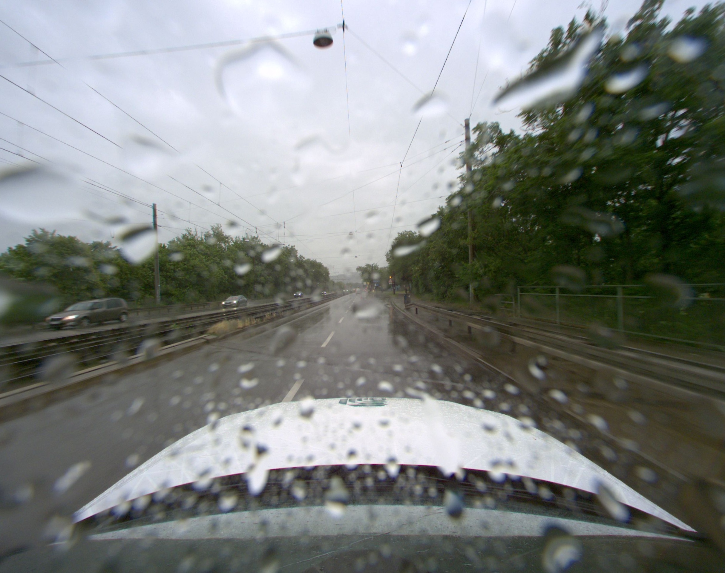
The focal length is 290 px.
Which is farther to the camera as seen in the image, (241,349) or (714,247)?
(714,247)

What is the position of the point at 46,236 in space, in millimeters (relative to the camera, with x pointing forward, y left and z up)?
(25297, 27956, 4329)

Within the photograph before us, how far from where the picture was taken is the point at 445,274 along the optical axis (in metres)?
23.4

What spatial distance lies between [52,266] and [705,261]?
41562 millimetres

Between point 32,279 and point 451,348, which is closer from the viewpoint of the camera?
point 451,348

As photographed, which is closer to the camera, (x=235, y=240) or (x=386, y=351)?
(x=386, y=351)

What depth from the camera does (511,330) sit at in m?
5.82

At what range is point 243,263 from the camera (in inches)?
2305

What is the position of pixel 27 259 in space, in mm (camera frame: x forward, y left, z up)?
(27799, 32507, 2624)

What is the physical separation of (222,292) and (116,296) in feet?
76.9

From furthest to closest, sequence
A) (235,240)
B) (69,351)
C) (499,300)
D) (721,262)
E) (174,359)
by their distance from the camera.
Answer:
(235,240) → (499,300) → (721,262) → (69,351) → (174,359)

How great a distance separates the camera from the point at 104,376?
16.8 feet

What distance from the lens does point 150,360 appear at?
6272mm

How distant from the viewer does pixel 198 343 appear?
26.4 ft

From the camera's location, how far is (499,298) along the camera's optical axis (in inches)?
677

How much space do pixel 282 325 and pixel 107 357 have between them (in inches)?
277

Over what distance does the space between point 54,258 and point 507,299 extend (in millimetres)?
37039

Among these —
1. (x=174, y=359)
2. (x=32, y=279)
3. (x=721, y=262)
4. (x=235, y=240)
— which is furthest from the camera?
(x=235, y=240)

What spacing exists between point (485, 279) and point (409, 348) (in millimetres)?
10731

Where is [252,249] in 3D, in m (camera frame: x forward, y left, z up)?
(76.86, 29.23, 9.57)

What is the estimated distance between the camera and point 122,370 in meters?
5.49

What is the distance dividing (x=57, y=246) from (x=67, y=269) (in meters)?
2.44

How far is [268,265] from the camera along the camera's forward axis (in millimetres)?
78694
